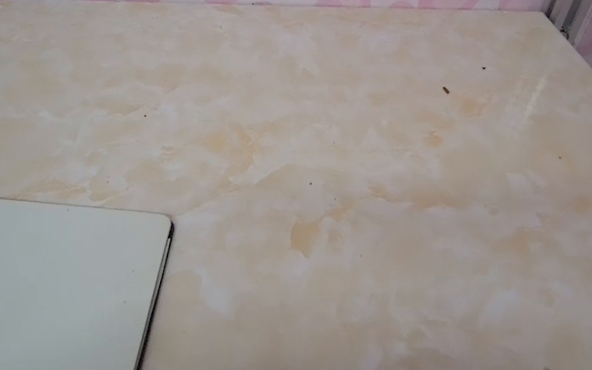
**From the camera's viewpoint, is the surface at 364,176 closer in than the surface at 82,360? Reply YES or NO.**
NO.

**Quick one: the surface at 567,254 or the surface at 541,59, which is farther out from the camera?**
The surface at 541,59.

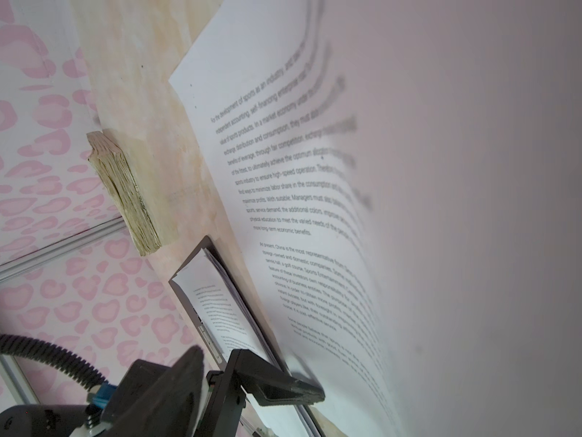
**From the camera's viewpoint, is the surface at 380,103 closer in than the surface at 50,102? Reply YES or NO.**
YES.

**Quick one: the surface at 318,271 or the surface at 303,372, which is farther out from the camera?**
The surface at 303,372.

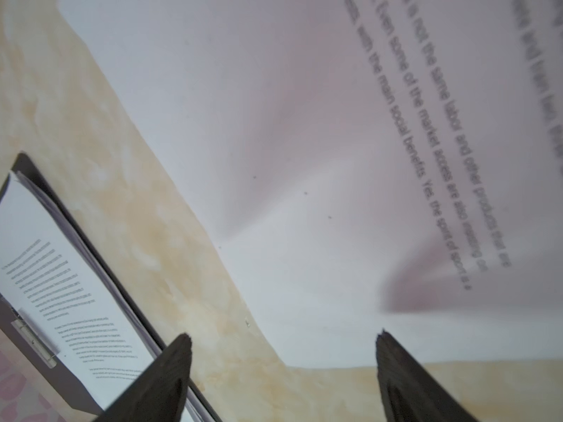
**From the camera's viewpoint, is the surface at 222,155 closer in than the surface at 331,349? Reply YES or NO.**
YES.

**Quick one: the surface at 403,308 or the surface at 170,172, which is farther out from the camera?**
The surface at 170,172.

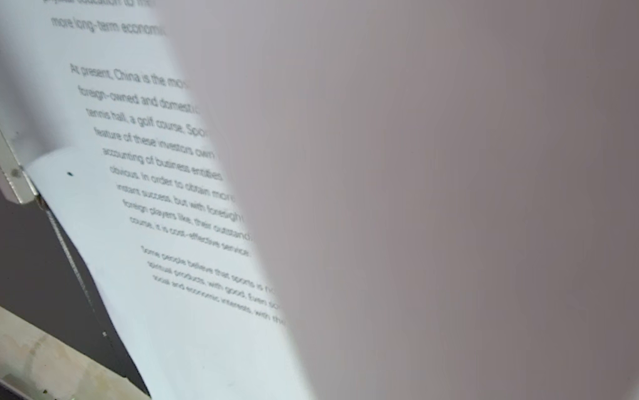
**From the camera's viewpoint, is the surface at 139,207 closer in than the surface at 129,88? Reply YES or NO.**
NO.

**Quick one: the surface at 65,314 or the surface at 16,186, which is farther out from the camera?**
The surface at 65,314.

